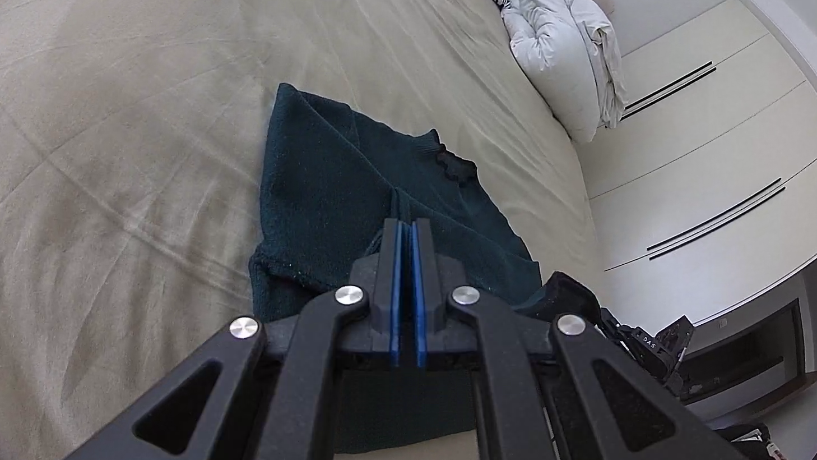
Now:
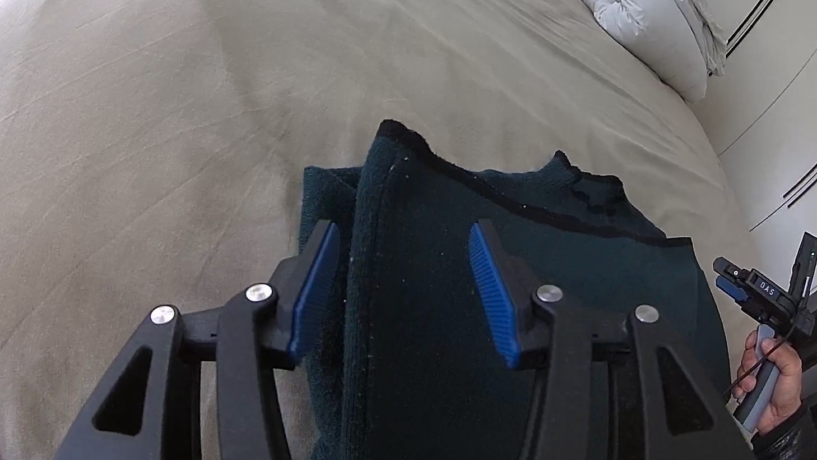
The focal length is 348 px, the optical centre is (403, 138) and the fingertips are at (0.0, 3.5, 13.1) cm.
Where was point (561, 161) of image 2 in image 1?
[433, 136]
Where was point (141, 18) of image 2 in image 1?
out of view
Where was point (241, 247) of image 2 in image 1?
[236, 117]
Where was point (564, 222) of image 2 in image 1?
[424, 177]
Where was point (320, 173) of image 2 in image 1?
[291, 89]
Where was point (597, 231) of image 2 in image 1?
[447, 193]
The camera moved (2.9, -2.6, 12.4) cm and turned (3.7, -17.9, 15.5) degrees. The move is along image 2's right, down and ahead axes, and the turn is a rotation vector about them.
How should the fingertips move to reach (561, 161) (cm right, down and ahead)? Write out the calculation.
In image 1: (433, 136)
Lens distortion: too large to triangulate
Depth by eye ≈ 29.1 cm
Right of the camera ≈ 14.3 cm
Down from the camera ≈ 2.1 cm
From the fingertips = (right, down, depth) − fingertips = (14.3, 2.1, 29.1) − (0.0, 3.5, 13.1) = (14.3, -1.4, 16.0) cm
If I closed now, would that point be between the fingertips? no
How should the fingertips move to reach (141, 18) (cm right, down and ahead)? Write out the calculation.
In image 1: out of view, so can't triangulate
Depth by eye ≈ 18.5 cm
Right of the camera ≈ -18.8 cm
Down from the camera ≈ -8.6 cm
From the fingertips = (right, down, depth) − fingertips = (-18.8, -8.6, 18.5) − (0.0, 3.5, 13.1) = (-18.8, -12.1, 5.4) cm
If I closed now, would that point be between the fingertips? no
